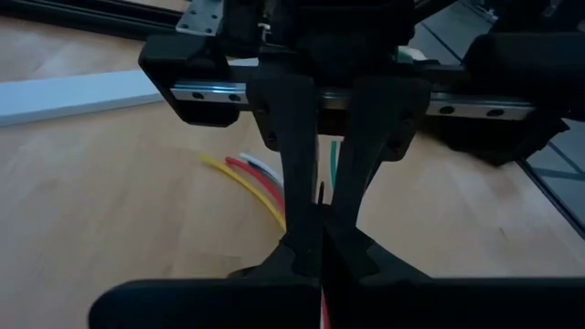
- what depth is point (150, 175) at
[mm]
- 232 mm
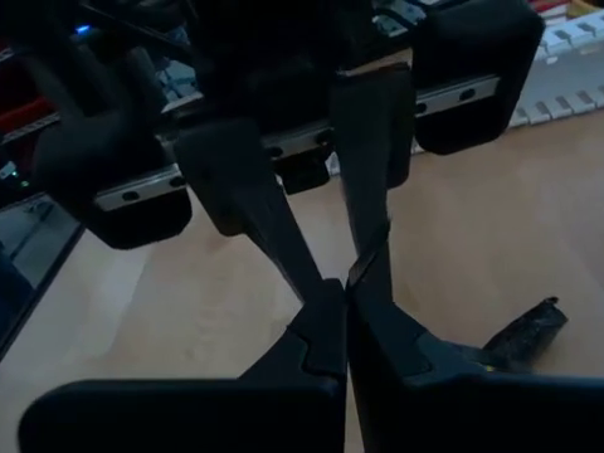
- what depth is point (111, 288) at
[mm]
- 354 mm
